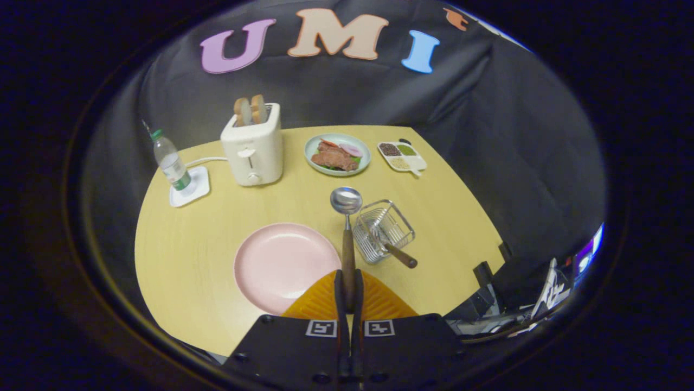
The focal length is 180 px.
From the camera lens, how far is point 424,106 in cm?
70.5

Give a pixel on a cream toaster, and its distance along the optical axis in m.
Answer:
(253,146), 0.304 m

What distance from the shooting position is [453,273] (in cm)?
35.5

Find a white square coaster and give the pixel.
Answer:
[191,187]

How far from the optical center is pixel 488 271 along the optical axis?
34.2 centimetres

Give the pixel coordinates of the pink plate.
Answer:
[284,266]

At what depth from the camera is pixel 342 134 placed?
0.58 metres

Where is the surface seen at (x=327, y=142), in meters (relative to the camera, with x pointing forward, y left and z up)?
(0.524, 0.072, 0.219)

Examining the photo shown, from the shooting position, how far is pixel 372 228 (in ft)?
1.24

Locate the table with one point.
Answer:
[184,260]

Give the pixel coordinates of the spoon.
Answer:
[347, 239]

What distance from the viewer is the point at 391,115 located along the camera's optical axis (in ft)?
2.39

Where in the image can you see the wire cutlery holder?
(384,231)

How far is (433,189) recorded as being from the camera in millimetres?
548

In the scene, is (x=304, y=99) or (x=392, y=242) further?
(x=304, y=99)

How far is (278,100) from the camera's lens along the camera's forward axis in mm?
524

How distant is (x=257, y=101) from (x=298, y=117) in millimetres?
347

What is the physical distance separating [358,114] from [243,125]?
0.52 metres

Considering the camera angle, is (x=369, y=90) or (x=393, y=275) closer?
(x=393, y=275)

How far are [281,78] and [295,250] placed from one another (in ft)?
2.11

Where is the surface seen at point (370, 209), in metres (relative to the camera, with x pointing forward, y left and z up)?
(0.339, -0.039, -0.015)

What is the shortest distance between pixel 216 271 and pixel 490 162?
1135mm

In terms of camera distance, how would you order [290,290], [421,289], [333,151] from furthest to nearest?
[333,151] → [421,289] → [290,290]
